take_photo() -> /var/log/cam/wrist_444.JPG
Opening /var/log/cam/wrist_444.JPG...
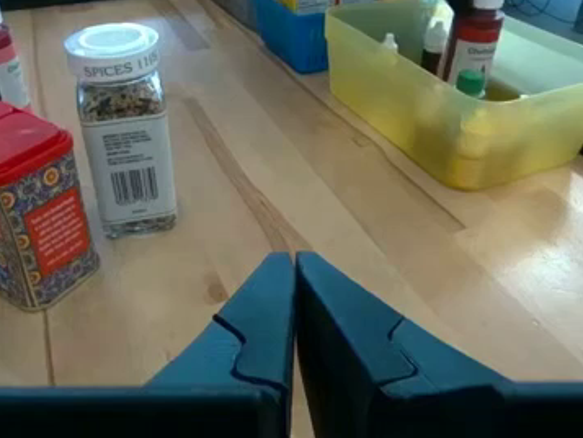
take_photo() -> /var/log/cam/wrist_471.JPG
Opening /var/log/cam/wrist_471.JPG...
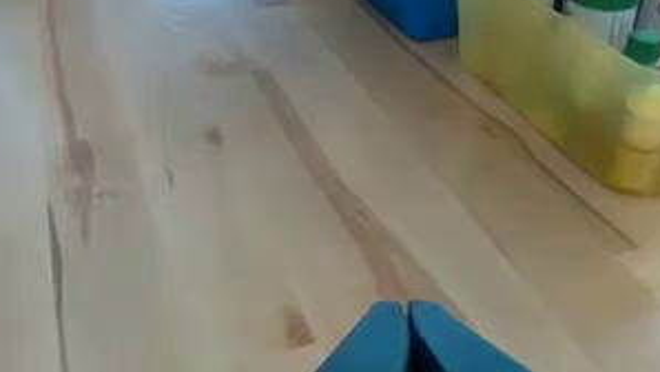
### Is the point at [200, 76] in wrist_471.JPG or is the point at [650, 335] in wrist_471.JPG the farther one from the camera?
The point at [200, 76] in wrist_471.JPG is the farther one.

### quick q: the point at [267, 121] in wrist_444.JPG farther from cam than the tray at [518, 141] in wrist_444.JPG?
Yes

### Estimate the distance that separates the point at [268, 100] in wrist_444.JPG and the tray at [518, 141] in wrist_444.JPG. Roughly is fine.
Close to 19cm.

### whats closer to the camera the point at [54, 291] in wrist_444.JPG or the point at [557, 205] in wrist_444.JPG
Going with the point at [54, 291] in wrist_444.JPG.

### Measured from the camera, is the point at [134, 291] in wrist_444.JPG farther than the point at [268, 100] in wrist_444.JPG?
No

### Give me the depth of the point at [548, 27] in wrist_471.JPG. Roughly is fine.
34cm or so.

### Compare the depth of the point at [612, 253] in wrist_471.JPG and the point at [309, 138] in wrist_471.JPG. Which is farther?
My answer is the point at [309, 138] in wrist_471.JPG.

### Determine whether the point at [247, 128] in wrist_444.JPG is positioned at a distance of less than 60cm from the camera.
Yes

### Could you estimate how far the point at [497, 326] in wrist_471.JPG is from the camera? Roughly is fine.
That's 27cm.

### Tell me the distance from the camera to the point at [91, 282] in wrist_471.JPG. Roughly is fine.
I'd estimate 29cm.

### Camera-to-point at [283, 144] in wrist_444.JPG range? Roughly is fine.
Roughly 38cm.

